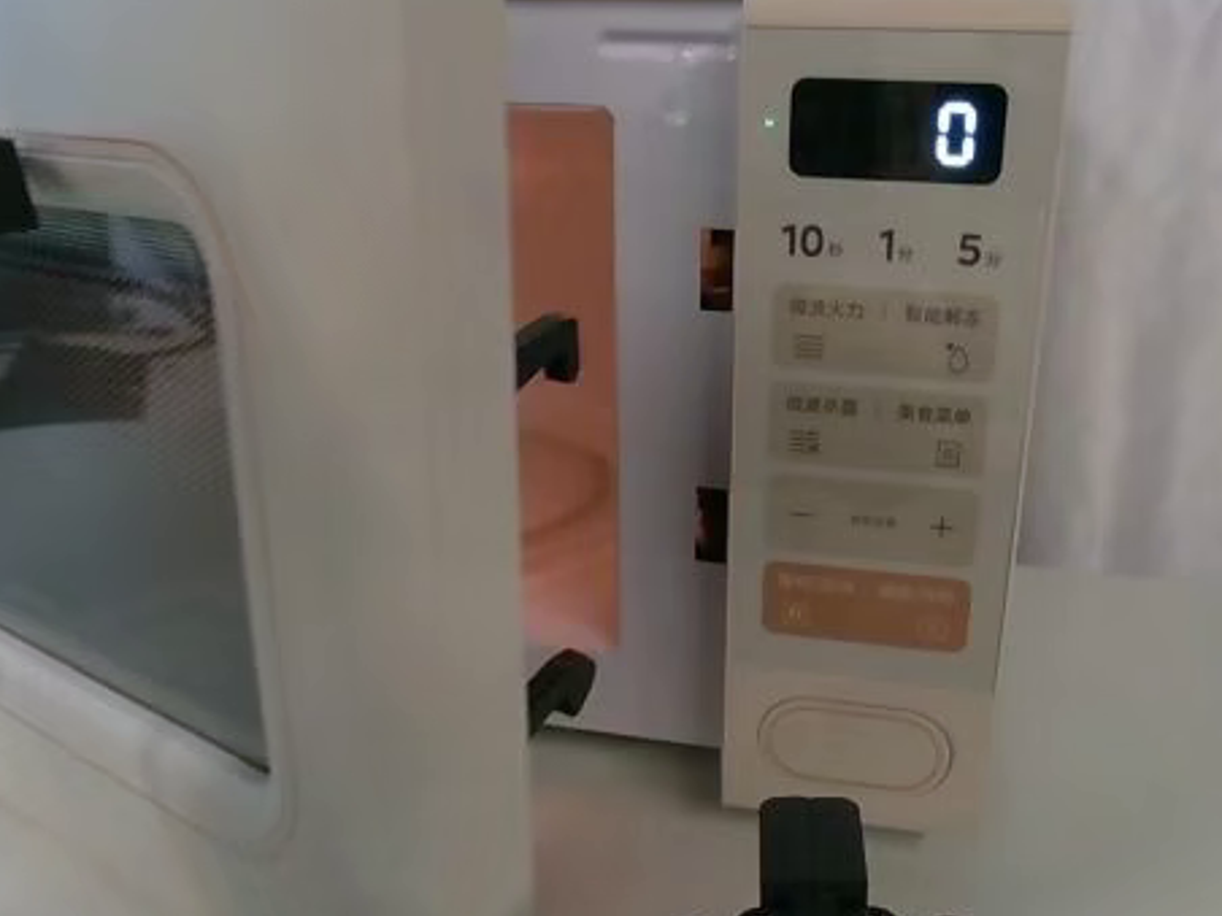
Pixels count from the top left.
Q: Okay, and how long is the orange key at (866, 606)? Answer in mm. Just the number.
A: 58
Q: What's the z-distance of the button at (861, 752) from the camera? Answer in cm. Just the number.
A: 31.9
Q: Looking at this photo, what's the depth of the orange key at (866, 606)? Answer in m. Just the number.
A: 0.303
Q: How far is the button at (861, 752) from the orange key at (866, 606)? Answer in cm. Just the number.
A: 4.9
